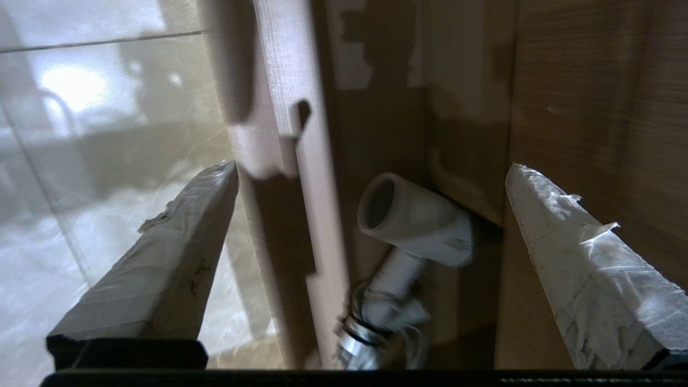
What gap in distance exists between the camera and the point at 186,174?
0.450m

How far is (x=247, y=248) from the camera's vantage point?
20.82 inches

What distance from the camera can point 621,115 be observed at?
0.127 m

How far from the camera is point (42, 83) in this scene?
1.217 feet
